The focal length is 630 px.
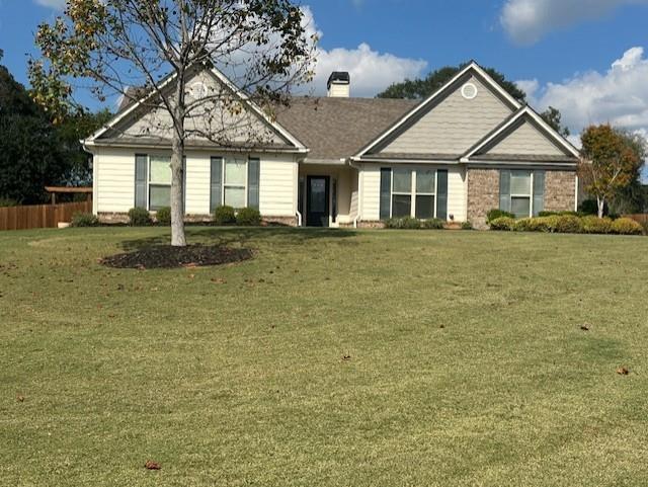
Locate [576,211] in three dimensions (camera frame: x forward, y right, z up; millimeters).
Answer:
(24844, 10016, 1285)

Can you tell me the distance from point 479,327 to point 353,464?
4191 mm

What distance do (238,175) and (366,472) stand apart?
20.5m

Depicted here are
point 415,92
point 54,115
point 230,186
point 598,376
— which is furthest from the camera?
point 415,92

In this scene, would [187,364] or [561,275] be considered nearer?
[187,364]

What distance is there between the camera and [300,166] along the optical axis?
26125 mm

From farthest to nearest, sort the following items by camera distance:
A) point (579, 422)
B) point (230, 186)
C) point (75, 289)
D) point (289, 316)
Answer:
point (230, 186)
point (75, 289)
point (289, 316)
point (579, 422)

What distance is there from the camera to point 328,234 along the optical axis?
17562 millimetres

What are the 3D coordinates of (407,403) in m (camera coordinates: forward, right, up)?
(5.20, 0.69, -1.33)

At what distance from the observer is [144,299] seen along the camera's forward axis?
32.0 feet

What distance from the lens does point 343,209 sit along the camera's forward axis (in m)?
27.0

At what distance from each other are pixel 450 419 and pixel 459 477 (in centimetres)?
97

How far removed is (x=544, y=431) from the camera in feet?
15.0

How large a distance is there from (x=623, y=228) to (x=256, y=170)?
13.1 meters

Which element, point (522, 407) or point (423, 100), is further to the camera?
point (423, 100)

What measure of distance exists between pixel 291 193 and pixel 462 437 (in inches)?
783

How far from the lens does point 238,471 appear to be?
3965mm

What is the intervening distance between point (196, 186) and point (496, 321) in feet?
56.4

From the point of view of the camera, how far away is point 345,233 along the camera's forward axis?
1786cm

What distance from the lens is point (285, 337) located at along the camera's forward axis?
753 cm

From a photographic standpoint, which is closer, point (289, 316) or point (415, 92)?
point (289, 316)

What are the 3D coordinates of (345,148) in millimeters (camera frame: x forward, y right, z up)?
(26297, 914, 3994)

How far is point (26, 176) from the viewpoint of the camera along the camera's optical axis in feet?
117
